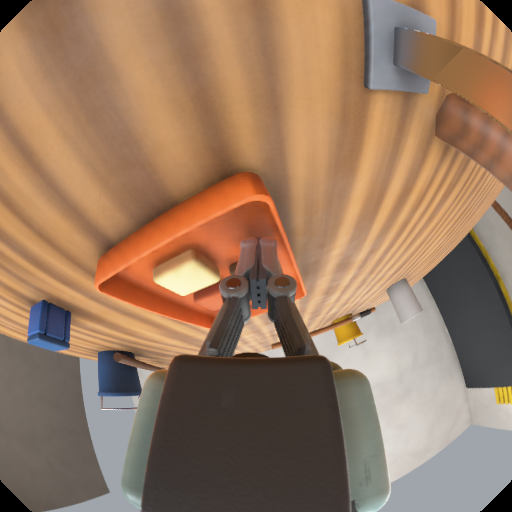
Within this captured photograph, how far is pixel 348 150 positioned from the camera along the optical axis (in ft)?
0.351

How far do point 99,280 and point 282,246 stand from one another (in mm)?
141

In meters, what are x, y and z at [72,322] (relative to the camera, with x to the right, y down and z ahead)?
(-0.248, 0.090, 0.188)

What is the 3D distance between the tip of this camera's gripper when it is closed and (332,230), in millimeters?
86

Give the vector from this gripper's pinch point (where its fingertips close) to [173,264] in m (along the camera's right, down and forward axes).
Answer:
(-0.059, 0.001, -0.002)

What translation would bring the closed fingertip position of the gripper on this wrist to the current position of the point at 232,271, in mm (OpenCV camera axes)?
(-21, 8, 28)

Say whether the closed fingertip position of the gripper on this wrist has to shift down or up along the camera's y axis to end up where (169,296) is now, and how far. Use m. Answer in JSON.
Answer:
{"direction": "down", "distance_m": 0.035}

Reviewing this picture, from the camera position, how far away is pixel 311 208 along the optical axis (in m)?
0.146

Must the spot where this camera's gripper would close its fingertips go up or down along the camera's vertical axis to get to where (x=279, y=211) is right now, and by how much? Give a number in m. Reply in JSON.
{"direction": "up", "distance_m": 0.036}

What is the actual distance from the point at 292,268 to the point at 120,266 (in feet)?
0.525

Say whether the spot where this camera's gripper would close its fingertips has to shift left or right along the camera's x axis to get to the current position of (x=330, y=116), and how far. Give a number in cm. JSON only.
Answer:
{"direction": "right", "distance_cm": 3.7}

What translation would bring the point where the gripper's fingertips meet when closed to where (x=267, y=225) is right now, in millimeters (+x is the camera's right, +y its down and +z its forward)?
(6, -26, 8)

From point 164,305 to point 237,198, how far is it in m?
0.139

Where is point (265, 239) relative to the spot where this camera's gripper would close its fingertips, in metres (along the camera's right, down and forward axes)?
(0.004, -0.016, -0.001)

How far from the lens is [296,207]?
14.1cm

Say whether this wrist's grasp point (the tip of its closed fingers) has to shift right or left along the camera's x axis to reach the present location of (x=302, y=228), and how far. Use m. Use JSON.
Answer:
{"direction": "right", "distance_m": 0.036}

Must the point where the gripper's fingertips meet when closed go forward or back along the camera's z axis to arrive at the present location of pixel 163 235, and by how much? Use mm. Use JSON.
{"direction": "back", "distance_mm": 39}

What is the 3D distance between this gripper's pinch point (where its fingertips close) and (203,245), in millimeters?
41

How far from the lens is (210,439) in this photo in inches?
0.85

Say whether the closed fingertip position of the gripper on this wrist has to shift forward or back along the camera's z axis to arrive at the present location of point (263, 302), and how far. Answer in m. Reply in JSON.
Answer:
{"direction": "back", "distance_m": 0.022}
